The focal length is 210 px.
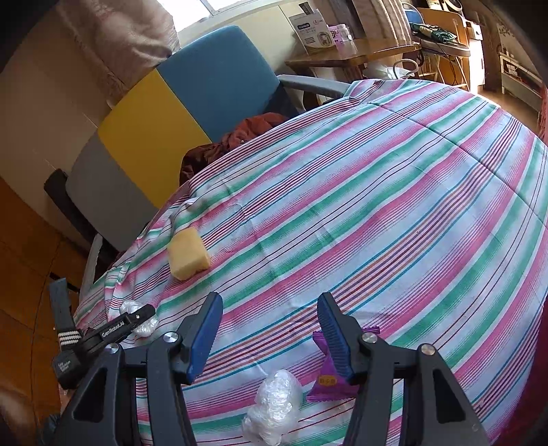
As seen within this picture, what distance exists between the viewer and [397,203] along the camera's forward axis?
205mm

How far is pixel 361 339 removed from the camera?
0.07 metres

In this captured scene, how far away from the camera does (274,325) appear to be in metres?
0.20

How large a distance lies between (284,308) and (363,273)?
8.7 centimetres

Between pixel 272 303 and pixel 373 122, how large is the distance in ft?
1.09

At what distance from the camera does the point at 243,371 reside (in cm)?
18.5

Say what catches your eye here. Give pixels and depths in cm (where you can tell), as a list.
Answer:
- wooden shelf [342,58]
- rust-brown cloth [247,134]: 50.4 cm
- chair [206,86]: 62.8 cm
- sponge [188,254]: 26.6 cm
- purple packet [325,381]: 12.5 cm

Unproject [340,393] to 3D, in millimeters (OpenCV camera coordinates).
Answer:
(53, 114, 119)

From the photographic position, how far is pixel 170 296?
0.28 m

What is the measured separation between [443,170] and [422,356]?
25.1 centimetres

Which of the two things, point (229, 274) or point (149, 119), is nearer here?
point (229, 274)

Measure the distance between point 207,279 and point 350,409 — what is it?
9.14 inches

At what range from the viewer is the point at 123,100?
22.50 inches

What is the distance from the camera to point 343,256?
0.21m

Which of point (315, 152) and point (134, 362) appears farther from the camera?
point (315, 152)

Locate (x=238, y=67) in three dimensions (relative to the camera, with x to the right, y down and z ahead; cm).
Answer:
(-12.1, -67.4, 61.2)

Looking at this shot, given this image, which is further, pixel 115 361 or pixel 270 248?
pixel 270 248

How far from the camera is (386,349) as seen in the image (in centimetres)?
6.5
